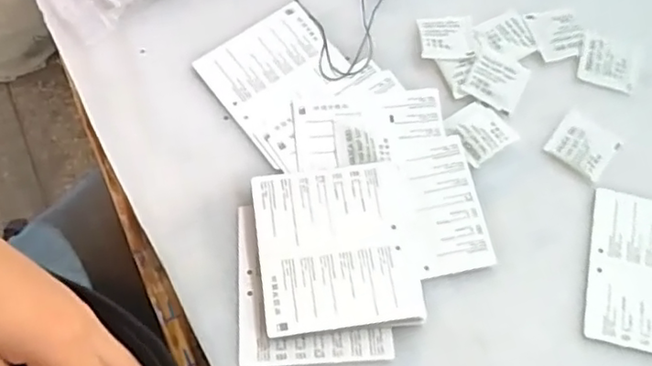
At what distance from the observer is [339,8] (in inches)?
17.88

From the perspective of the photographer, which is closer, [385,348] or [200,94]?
[385,348]

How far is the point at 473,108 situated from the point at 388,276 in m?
0.14

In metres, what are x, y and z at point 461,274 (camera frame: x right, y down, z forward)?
(0.085, 0.057, 0.377)

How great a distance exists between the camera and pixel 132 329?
0.29 m

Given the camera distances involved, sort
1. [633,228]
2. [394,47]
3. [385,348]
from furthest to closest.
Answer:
[394,47] → [633,228] → [385,348]

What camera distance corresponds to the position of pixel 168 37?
1.425 feet

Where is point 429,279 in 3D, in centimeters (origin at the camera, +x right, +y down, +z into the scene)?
(6.5, 6.0, 37.5)

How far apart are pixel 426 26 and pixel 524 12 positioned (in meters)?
0.08

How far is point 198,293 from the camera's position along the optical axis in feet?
1.20

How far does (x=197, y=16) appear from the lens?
0.44 m

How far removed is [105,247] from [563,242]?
318 millimetres

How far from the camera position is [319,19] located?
45.1 cm

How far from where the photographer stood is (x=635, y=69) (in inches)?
17.52

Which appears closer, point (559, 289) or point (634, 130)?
point (559, 289)

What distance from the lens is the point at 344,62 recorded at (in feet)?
1.42

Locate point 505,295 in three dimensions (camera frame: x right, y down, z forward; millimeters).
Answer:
(111, 69, 374)

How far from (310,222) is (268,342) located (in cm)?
7.6

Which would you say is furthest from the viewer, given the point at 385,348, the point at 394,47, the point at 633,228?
the point at 394,47

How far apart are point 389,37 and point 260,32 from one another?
9.5 centimetres

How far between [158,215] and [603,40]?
1.125ft

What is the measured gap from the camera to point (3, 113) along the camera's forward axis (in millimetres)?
1256

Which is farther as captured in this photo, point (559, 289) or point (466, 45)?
point (466, 45)
